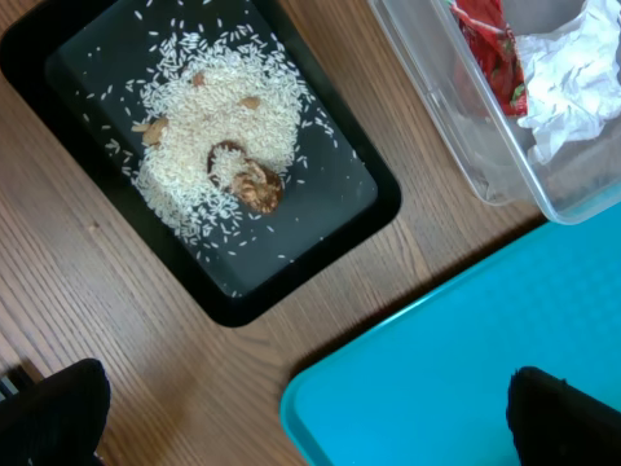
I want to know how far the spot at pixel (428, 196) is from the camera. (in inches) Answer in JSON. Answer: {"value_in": 14.6}
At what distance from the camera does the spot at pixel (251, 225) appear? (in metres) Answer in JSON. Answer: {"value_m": 0.364}
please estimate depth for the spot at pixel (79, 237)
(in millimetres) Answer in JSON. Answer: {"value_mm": 354}
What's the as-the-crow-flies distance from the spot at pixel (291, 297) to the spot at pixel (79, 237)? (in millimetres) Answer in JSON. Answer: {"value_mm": 188}
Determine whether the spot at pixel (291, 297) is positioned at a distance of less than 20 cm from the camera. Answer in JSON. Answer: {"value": false}
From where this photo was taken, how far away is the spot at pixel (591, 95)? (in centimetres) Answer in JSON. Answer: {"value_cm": 33.4}
